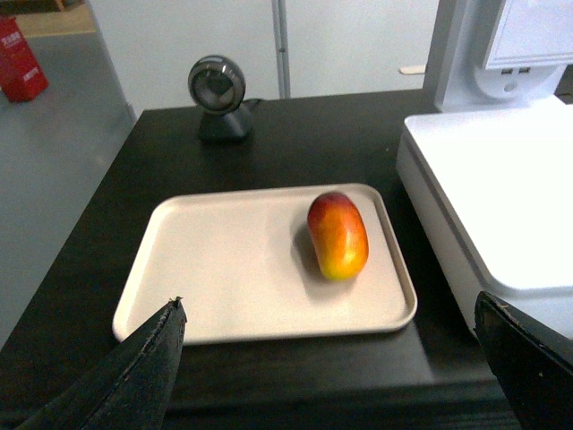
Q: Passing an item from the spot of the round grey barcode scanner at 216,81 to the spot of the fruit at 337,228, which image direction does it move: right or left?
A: right
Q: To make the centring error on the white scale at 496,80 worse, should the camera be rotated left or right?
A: left
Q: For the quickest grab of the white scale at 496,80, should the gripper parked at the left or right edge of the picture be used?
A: right
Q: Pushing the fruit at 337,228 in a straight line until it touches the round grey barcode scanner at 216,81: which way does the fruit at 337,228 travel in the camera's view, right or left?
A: left
